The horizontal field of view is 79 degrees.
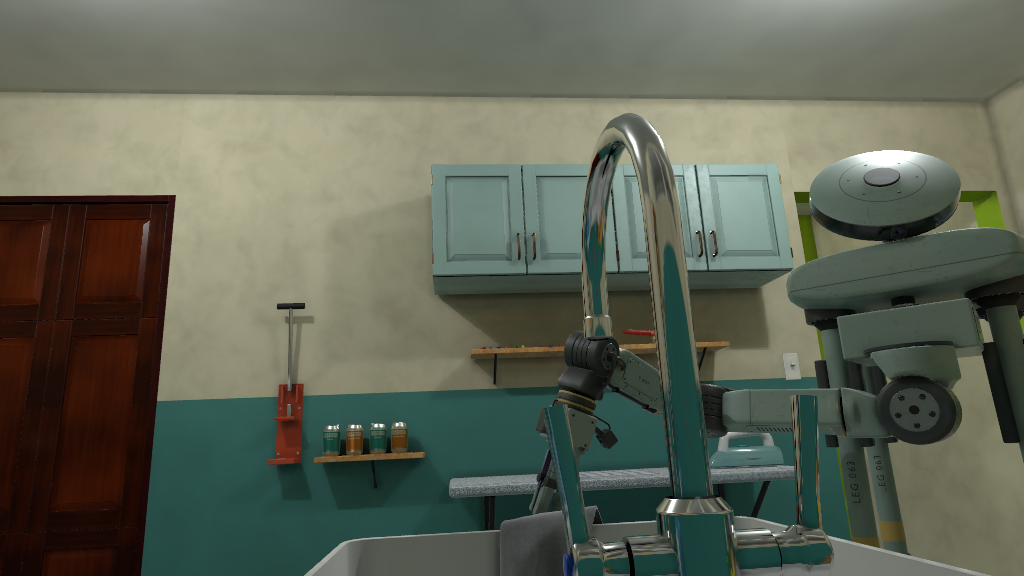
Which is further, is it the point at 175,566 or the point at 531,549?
the point at 175,566

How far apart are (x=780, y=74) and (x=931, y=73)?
748 mm

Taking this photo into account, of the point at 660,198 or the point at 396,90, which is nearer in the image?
the point at 660,198

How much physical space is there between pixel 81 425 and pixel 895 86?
3992 mm

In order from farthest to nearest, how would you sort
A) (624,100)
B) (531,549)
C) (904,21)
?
(624,100) → (904,21) → (531,549)

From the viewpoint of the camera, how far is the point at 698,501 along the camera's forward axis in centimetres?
33.2

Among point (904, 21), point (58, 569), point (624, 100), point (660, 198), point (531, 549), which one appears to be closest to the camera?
point (660, 198)

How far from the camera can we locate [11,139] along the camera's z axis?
2.732m

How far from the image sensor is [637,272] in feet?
8.306

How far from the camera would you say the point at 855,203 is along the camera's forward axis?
3.743ft

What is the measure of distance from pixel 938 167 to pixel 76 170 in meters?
3.148

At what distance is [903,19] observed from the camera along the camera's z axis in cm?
256.4

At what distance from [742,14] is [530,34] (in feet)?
2.803

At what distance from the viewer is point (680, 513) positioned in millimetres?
330

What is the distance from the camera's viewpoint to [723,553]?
1.058 feet

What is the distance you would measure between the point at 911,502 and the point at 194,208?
4386 millimetres

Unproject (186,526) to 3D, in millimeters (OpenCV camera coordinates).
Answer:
(-1273, 933, 2420)

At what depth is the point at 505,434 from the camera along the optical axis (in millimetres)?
2618

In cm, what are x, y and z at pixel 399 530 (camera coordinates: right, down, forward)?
(-45.2, 97.5, 248.8)

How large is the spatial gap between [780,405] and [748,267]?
1549 millimetres

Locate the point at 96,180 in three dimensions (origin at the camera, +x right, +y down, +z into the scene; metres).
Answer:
(-1.828, -0.473, 2.722)

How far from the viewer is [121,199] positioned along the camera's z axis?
2.712 meters

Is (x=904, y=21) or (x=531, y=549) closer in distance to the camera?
(x=531, y=549)
